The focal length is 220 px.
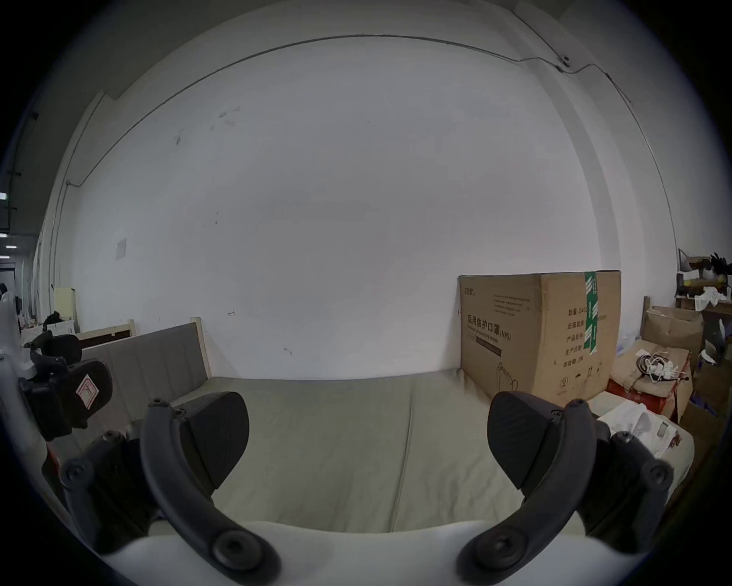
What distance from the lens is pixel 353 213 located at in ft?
3.45

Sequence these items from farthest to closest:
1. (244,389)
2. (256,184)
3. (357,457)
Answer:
(256,184), (244,389), (357,457)

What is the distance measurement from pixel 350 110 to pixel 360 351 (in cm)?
141.7

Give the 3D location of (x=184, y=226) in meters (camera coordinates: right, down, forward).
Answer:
(-1.196, -0.442, 1.055)

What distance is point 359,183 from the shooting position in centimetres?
104.2

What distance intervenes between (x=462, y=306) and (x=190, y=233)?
5.546 feet

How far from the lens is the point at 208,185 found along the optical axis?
1.04 meters

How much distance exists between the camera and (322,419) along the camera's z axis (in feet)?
2.35

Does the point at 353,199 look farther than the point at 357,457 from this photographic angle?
Yes

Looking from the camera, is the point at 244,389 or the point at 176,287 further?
the point at 176,287

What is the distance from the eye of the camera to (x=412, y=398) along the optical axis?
2.696 ft

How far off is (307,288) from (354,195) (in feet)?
1.76

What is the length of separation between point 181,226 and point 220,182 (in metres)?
0.41

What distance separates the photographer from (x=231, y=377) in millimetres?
1092

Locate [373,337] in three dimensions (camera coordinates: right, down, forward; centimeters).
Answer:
(3.6, 22.0, 108.1)

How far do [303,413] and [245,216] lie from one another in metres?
1.05

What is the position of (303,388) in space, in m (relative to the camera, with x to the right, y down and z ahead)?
(-0.312, 0.470, 0.983)

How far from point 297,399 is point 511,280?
97.7 cm

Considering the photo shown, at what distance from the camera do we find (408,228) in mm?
1054

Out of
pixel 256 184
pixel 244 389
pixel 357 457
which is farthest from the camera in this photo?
pixel 256 184

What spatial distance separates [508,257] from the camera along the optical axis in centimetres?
104.1

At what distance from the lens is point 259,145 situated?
102.9 centimetres

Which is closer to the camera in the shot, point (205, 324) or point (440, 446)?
point (440, 446)
